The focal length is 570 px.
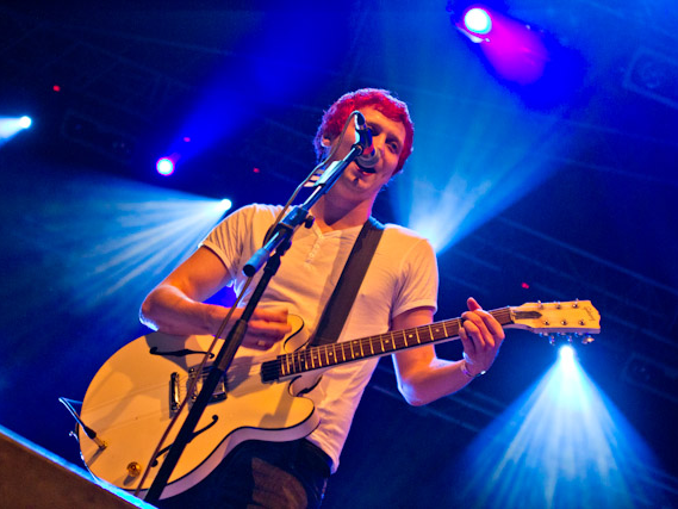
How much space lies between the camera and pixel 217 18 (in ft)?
21.2

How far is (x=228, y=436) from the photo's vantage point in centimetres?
241

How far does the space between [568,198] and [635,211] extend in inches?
29.4

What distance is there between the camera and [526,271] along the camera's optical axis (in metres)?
6.94

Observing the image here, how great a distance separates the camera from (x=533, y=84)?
5848 mm

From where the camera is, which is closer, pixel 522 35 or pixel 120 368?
pixel 120 368

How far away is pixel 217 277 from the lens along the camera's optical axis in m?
3.16

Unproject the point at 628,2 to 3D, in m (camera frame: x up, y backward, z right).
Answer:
(2.25, -5.17, 2.59)

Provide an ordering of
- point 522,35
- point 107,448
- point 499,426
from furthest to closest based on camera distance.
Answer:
1. point 499,426
2. point 522,35
3. point 107,448

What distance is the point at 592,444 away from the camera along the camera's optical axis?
668 cm

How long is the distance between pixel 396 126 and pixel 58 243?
5.23 meters

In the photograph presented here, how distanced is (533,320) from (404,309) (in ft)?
2.06

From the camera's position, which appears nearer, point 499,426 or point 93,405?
point 93,405

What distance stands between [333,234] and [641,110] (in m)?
4.23

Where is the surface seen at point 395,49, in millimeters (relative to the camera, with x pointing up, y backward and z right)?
(2270, -6353, 620)

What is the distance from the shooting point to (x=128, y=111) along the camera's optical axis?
743cm

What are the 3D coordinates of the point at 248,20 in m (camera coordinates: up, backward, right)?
(2.61, -6.39, -1.01)

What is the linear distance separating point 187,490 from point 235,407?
40cm

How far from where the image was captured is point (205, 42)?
684cm

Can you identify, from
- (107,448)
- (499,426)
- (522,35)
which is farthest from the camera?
(499,426)

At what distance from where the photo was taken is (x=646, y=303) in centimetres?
690

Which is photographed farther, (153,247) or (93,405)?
(153,247)

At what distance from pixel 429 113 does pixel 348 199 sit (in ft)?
12.3
